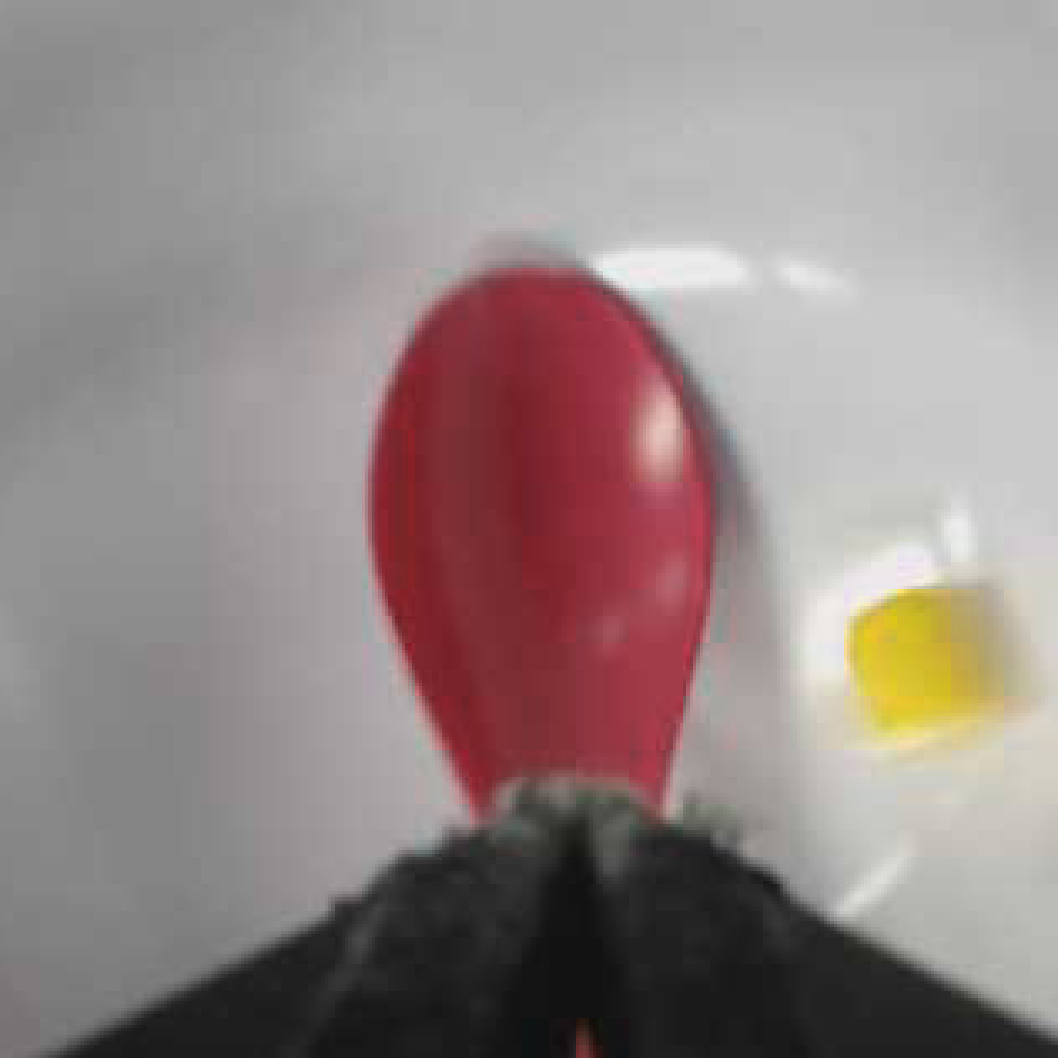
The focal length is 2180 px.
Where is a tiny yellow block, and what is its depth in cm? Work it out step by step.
Location: (922, 641)
Opposite edges: (908, 589), (938, 730)
Apparent size = sqrt((938 - 908)^2 + (730 - 589)^2) = 144 px
Actual size: about 1.6 cm
Distance from the camera = focal length * actual size / apparent size = 2180 * 1.6 / 144 = 24.2 cm
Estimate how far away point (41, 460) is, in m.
0.229
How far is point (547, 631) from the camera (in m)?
0.248
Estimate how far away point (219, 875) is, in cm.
24.6
